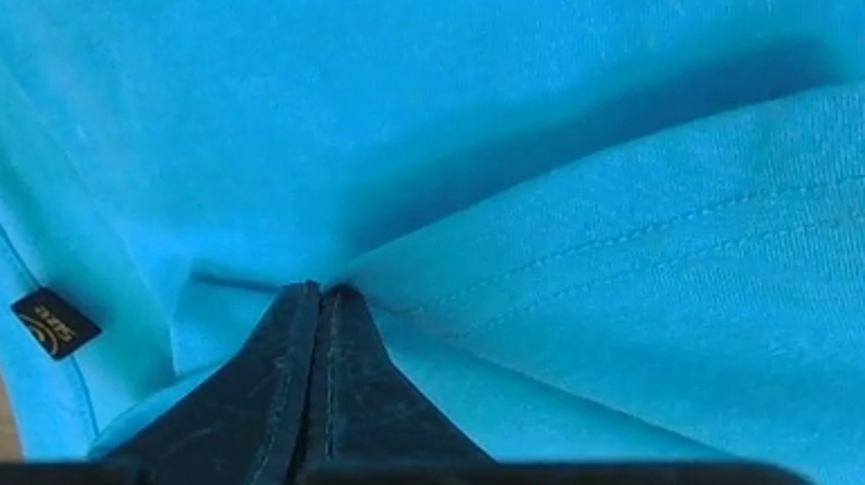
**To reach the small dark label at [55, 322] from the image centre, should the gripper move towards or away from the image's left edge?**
towards

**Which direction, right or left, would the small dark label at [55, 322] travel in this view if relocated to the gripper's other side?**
right

